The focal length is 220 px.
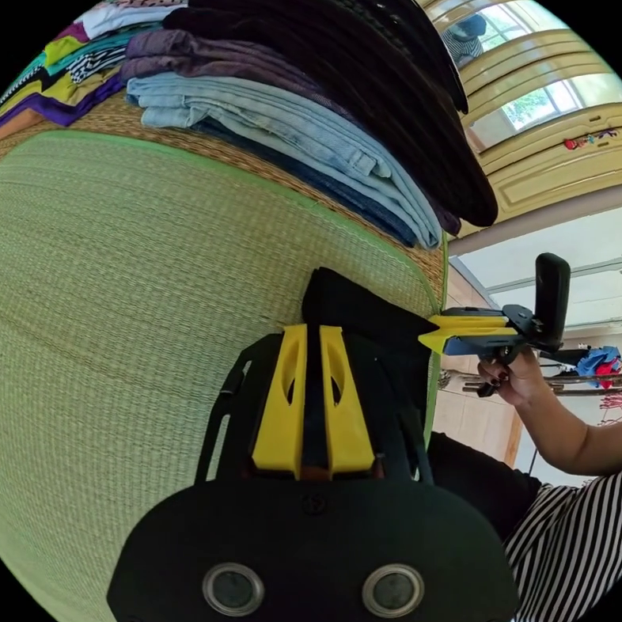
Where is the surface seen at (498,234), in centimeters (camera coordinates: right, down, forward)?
(119.8, -53.4, 109.1)

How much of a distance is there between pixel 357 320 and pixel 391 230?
0.430 ft

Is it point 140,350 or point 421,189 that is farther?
point 421,189

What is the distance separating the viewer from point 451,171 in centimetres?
18.4

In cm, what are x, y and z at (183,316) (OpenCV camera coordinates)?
(-9.6, 0.2, 15.2)

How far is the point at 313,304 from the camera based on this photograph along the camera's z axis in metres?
0.196

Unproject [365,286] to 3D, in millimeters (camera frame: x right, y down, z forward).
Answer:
(58, -26, 231)

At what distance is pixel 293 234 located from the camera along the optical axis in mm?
208

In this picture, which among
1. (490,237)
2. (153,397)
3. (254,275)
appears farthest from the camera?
(490,237)

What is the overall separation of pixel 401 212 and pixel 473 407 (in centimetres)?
202.2

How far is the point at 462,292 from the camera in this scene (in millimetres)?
1620

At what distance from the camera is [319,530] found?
0.035 metres

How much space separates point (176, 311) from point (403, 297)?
23.5cm

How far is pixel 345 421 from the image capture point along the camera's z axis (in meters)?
0.070

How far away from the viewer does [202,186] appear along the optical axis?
17.7 centimetres

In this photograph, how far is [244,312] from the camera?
17.3cm

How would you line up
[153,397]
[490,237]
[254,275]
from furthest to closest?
[490,237] > [254,275] > [153,397]

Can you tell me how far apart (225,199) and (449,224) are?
0.896ft

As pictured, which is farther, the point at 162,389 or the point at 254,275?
the point at 254,275

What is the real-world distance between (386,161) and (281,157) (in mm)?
105

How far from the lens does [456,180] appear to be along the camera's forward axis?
0.631 ft

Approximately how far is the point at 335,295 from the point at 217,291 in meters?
0.104

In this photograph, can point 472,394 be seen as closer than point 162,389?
No
